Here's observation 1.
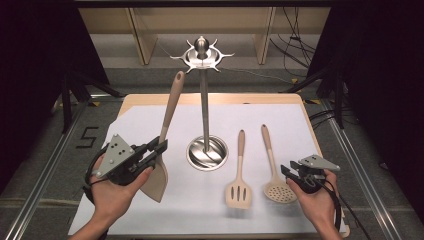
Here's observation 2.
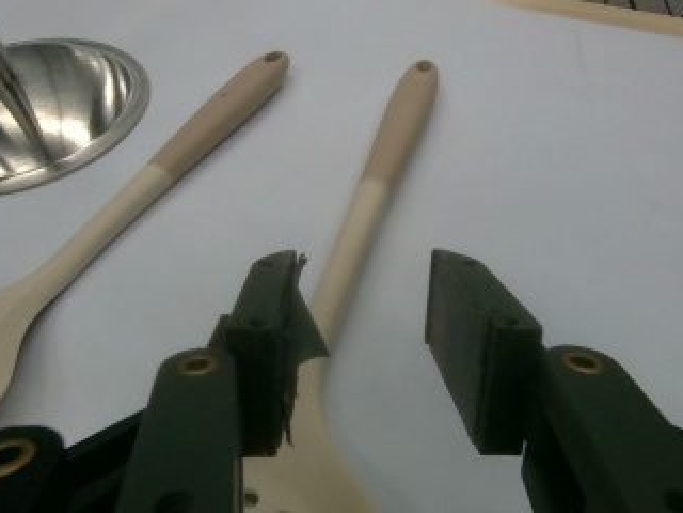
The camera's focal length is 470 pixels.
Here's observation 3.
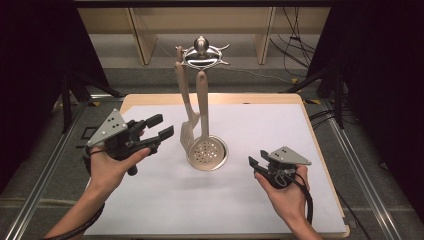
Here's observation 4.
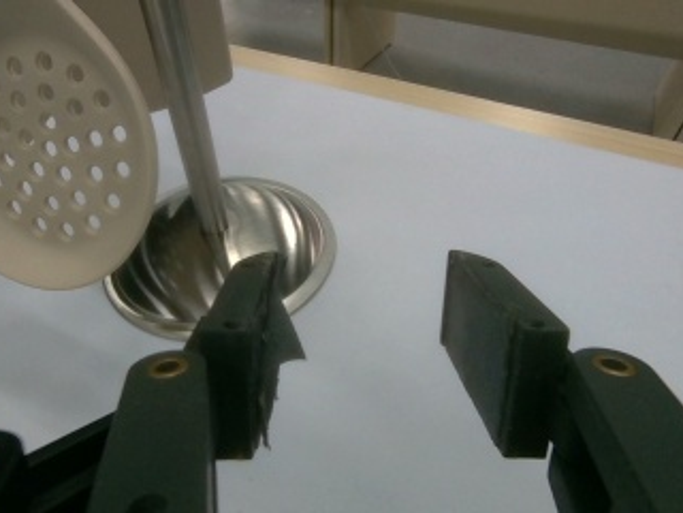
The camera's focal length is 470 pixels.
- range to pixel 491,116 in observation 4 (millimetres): 466
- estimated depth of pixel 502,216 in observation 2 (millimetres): 228
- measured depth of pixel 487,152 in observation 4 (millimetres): 386
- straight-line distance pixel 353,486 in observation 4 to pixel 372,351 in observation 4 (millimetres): 70
